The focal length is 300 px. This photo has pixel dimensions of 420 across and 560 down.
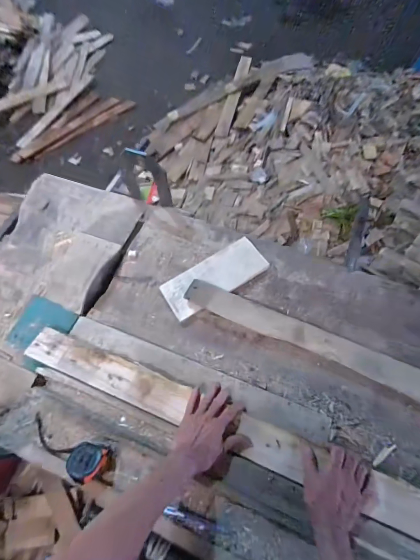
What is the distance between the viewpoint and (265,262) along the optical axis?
0.798m

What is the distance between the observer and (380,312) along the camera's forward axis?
0.734 meters

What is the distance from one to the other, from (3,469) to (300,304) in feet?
4.007

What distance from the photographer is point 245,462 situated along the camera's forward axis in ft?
1.896

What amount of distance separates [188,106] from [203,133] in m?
0.347

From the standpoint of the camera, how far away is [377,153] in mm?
1660

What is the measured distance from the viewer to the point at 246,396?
2.133 ft

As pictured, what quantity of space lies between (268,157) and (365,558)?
168.5cm

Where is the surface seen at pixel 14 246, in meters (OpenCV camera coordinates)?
(-0.587, -0.099, 0.885)

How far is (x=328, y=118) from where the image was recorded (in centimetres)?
168.2

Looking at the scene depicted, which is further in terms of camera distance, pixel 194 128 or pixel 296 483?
pixel 194 128

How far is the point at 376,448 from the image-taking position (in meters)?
0.601

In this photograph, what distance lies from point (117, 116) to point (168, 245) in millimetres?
1970

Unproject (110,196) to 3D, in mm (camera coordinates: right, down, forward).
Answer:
(-327, -273, 970)

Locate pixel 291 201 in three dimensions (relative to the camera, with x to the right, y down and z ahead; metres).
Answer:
(0.420, -0.403, 1.519)

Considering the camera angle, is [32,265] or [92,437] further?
[32,265]

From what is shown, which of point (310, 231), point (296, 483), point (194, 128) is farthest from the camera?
point (194, 128)

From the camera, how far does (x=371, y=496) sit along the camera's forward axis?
20.96 inches

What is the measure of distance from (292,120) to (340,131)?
0.288m

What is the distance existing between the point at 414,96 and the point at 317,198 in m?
1.603

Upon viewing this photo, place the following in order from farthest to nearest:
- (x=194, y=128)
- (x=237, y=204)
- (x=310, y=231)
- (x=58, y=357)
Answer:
(x=194, y=128), (x=237, y=204), (x=310, y=231), (x=58, y=357)

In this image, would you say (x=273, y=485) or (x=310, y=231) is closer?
(x=273, y=485)

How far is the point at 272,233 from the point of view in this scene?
60.32 inches
